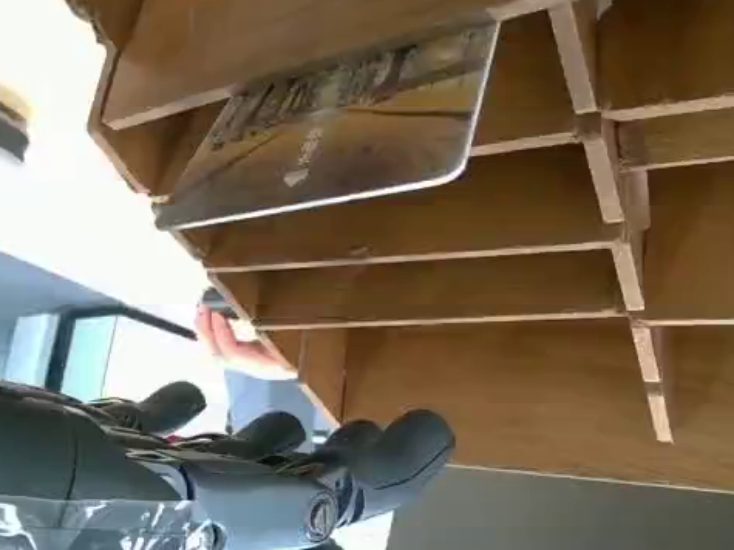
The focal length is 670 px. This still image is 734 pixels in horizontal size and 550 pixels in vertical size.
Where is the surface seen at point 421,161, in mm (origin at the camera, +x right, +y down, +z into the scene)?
(7, -16, 92)

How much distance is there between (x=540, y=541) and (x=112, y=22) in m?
0.275

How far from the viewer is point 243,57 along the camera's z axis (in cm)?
13.4

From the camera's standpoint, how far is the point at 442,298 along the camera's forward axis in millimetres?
176

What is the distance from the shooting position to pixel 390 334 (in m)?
0.237

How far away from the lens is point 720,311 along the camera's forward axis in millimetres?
149

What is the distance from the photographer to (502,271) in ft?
0.564

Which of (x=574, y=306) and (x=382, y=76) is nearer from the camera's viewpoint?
(x=382, y=76)

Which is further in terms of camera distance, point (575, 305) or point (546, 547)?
point (546, 547)

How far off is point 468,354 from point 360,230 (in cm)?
7.6

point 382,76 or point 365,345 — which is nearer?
point 382,76

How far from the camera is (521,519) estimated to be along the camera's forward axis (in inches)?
12.56

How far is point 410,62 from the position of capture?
11.4 cm

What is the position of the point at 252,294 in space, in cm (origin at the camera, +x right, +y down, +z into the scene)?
(-3.4, 0.6, 19.6)

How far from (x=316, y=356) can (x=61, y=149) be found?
0.205 metres

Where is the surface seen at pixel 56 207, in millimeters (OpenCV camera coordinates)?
(-199, -43, 407)

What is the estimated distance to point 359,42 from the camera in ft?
0.397

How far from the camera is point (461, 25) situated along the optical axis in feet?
0.371

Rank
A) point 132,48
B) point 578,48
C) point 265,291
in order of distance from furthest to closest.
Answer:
1. point 265,291
2. point 132,48
3. point 578,48

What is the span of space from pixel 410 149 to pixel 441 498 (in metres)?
0.276

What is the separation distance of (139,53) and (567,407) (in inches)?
6.02

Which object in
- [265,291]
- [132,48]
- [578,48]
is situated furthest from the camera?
[265,291]

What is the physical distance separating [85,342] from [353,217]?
3.388 meters
